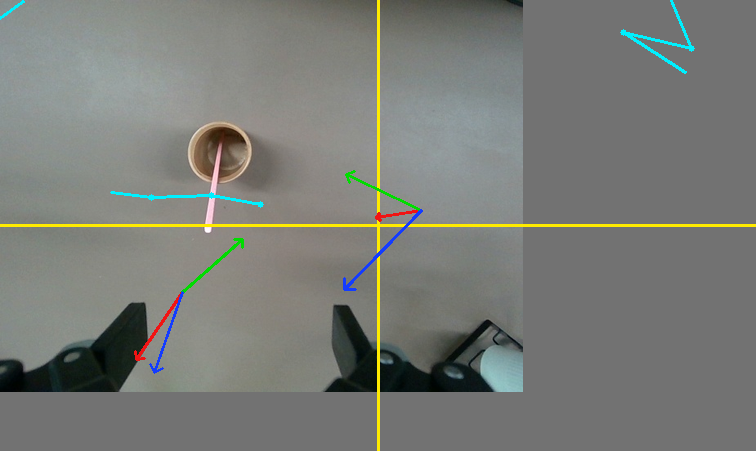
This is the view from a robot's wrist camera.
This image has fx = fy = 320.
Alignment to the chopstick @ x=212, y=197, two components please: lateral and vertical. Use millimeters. left 49 mm and up 34 mm
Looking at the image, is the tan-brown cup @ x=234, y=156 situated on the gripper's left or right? left
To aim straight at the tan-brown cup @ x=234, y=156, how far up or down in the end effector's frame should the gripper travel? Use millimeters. up 85 mm
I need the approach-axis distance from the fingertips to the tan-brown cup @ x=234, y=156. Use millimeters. 378 mm
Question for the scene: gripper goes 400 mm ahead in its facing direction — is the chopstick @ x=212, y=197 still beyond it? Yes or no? no
